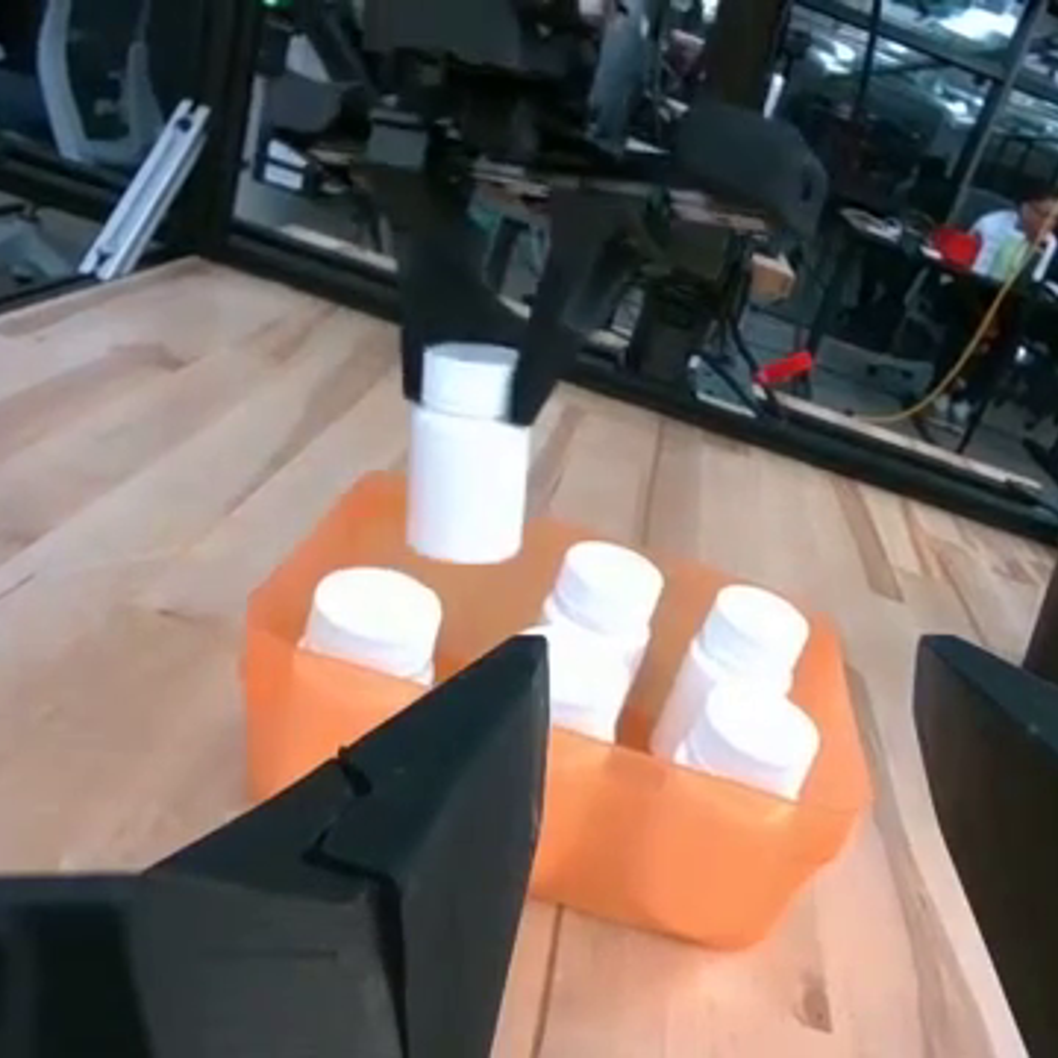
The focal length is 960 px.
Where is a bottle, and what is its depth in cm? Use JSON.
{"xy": [471, 451], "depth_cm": 30.6}
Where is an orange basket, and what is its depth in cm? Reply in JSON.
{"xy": [680, 853], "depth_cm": 27.7}
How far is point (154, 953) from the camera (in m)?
0.039
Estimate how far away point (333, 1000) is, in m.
0.055
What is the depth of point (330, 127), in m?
0.303
